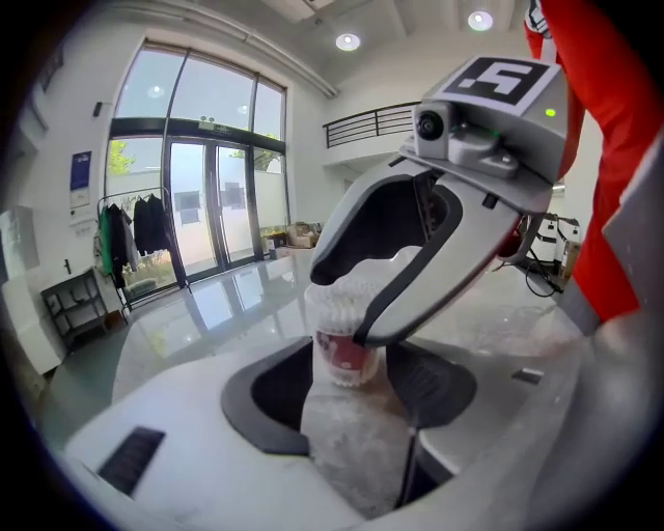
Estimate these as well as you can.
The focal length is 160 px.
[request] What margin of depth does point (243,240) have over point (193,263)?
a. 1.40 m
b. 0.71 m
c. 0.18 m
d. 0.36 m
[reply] b.
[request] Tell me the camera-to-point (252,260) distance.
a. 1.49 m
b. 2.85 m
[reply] b.
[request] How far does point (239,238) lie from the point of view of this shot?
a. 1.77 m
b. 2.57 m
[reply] b.
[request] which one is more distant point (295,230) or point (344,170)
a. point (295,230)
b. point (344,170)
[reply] b.
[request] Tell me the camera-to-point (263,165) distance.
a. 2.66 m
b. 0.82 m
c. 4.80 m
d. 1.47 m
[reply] a.
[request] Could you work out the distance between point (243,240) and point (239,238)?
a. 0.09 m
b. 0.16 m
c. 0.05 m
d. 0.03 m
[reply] a.
